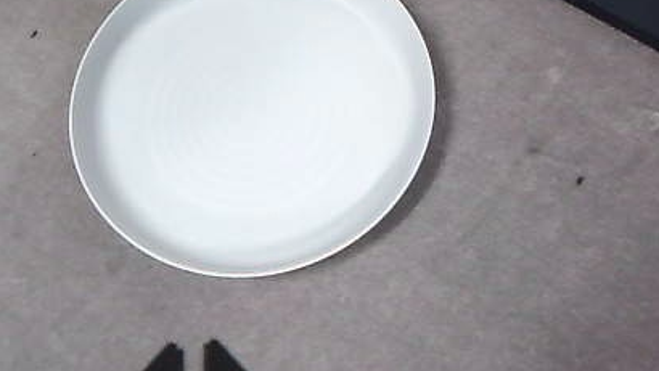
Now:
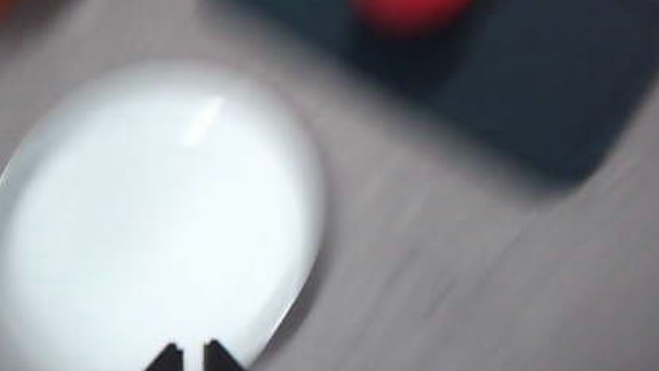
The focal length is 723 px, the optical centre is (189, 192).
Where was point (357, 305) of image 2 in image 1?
[473, 189]
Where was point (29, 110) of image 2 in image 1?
out of view
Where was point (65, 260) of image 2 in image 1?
[157, 135]
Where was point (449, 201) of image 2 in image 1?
[584, 77]
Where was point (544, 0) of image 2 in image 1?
out of view
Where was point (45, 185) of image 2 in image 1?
[135, 55]
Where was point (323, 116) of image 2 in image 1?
out of view
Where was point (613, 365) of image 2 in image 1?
out of view
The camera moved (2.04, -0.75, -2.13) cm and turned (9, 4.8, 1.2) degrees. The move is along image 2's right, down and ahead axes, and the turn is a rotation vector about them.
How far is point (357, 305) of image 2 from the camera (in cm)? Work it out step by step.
In image 1: (473, 189)
Lens distortion: small
With the camera's turn undone = (473, 189) rotated by (-9, -4.8, -1.2) degrees = (409, 297)
Disparity in x = 409 − 357 = 52 px
Pixels from centre = 409 − 189 = 220 px
Depth = (focal length × move right − pixels from centre × move ahead) / disparity = (723 × 2.04 − 220 × (-2.13)) / 52 = (1474.92 − (-468.6)) / 52 = 1943.52 / 52 = 37.4 cm
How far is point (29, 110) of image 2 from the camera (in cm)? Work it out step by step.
In image 1: out of view, so can't triangulate
Depth ≈ 47.1 cm
